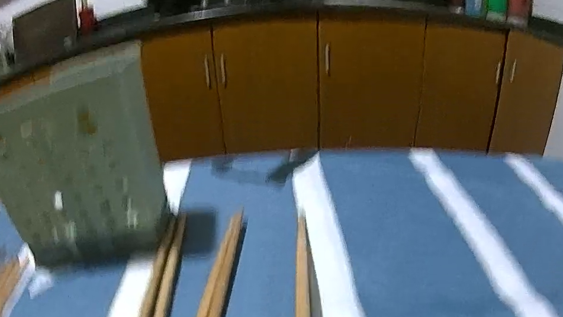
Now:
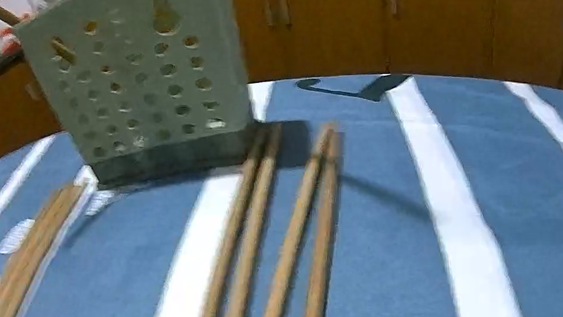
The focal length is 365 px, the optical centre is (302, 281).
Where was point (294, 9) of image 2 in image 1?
[231, 68]
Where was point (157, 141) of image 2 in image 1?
[83, 234]
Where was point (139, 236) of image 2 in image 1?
out of view
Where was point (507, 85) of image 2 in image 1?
[412, 155]
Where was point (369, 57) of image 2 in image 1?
[300, 118]
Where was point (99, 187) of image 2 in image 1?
[38, 267]
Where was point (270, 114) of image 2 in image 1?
[184, 200]
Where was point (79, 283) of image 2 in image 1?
out of view
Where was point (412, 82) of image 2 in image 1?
[317, 162]
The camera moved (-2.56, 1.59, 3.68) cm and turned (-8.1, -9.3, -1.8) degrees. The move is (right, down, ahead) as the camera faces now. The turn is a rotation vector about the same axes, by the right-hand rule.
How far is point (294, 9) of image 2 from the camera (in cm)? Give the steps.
In image 1: (231, 68)
Lens distortion: too large to triangulate
Depth ≈ 102.1 cm
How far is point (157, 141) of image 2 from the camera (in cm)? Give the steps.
In image 1: (83, 234)
Lens distortion: too large to triangulate
Depth ≈ 21.5 cm
